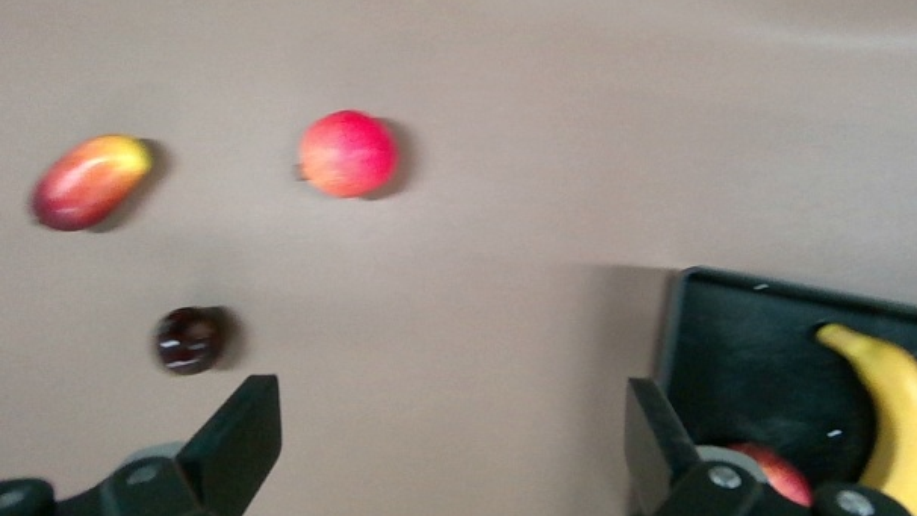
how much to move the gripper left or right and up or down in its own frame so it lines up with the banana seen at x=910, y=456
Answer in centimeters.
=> 32.0 cm right; 15.9 cm down
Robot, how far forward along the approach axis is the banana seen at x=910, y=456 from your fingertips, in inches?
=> 9.9 in
